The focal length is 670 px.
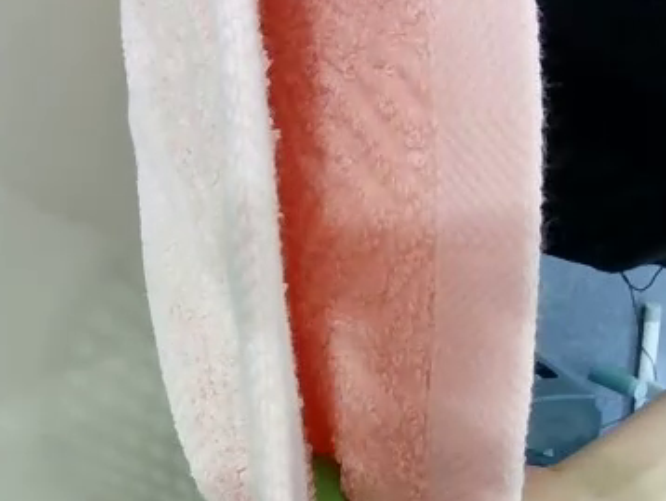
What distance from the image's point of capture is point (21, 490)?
45.9 cm

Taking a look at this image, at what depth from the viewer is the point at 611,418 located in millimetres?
1923

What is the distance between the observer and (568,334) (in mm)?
1841

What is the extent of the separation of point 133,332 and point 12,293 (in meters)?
0.094

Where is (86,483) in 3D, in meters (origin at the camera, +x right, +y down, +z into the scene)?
(-0.192, 0.179, 0.478)

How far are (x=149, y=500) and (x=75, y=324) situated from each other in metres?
0.156

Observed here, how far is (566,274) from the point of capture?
1.806 metres

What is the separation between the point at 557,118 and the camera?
1.740 feet

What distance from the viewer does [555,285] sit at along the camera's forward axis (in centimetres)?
179.6

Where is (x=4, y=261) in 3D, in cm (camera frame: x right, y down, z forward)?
(-23.1, 0.4, 43.7)

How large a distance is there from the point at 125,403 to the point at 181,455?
6.4 cm

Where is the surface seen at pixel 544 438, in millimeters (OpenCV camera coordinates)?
(431, 368, 1276)

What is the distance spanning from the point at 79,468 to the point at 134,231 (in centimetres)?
18.9

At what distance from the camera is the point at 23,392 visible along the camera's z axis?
1.482 feet

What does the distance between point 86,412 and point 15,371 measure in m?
0.063

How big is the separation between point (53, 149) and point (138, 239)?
0.090 metres

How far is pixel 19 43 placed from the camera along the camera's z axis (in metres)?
0.422

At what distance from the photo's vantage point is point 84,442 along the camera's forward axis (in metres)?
0.474
